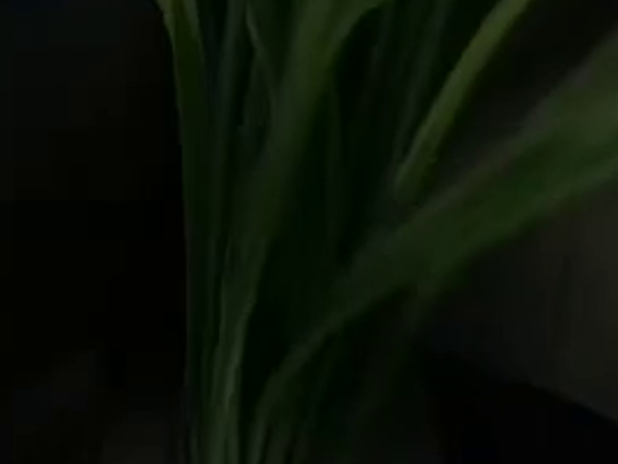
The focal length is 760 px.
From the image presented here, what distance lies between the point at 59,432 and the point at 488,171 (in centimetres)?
7.1

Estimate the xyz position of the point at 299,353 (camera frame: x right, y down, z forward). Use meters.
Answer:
(-0.002, 0.017, 0.109)

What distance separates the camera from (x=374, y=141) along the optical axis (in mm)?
109

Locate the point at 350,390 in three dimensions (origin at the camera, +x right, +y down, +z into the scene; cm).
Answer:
(0.6, 2.4, 11.4)

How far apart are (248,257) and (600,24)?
62mm

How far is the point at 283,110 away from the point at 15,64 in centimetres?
3.9

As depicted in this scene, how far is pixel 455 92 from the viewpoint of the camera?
111mm

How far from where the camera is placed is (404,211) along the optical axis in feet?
0.36

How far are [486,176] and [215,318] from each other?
0.145 feet

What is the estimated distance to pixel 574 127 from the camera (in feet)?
0.38

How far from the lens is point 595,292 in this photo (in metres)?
0.12

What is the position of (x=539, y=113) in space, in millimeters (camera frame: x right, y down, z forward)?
(33, -17, 117)

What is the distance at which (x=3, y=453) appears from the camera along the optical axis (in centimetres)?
6.9

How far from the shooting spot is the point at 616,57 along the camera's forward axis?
0.387 feet

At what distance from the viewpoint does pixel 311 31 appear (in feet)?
0.34

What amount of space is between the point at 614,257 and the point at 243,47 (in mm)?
65

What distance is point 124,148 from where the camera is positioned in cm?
10.9

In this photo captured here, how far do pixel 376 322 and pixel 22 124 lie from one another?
5.9cm
